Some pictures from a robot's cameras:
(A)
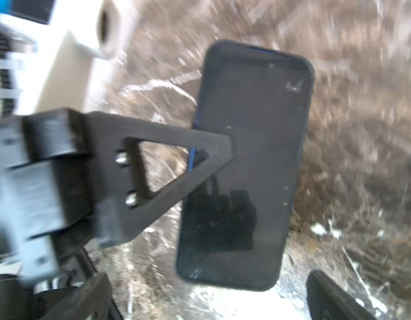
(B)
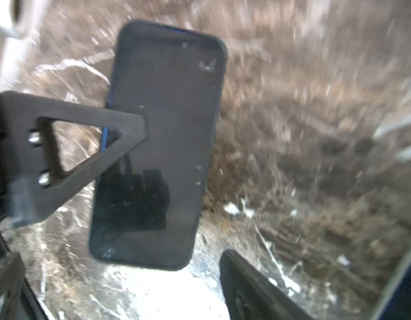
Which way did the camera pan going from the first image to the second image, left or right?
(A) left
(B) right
B
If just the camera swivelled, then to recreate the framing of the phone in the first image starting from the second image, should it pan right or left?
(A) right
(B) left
B
